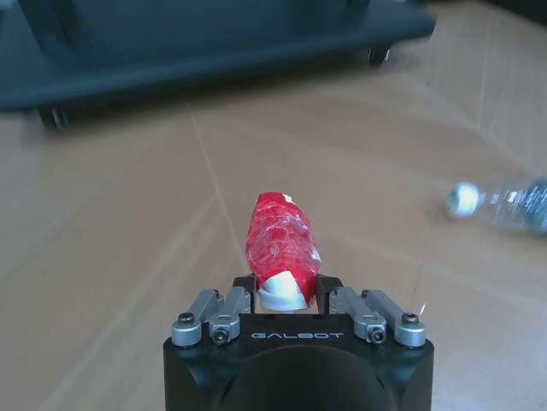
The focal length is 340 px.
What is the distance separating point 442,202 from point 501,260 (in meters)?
0.090

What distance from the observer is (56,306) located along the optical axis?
31.5 cm

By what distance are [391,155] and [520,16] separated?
0.669 metres

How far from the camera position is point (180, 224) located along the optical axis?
0.382 metres

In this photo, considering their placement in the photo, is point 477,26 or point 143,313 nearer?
point 143,313

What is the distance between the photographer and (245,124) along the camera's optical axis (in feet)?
1.671

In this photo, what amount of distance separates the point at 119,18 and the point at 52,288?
467 mm

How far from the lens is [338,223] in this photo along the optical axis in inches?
15.17

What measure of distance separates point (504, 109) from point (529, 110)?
0.130ft

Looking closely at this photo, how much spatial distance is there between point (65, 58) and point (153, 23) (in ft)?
0.532

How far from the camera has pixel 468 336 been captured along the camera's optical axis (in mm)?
299

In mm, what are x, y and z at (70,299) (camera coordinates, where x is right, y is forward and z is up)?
(-193, 321, -88)

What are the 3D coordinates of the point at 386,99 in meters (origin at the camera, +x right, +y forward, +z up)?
(0.195, 0.558, 0.182)

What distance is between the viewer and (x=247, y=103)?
0.547 metres

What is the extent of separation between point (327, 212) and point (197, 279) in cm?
16.6

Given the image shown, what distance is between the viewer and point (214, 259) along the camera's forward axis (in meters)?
0.352

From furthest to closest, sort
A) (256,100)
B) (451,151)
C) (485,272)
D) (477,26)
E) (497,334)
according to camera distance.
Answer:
(477,26)
(256,100)
(451,151)
(485,272)
(497,334)

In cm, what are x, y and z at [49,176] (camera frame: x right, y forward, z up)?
(-28.6, 43.0, 4.1)

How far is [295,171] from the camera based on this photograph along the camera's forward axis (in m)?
0.442

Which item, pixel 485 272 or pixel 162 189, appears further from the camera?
pixel 162 189

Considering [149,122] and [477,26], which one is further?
[477,26]

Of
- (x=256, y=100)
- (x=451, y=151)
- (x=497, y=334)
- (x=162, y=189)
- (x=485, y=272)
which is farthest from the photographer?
(x=256, y=100)

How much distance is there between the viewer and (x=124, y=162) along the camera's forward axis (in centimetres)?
45.1
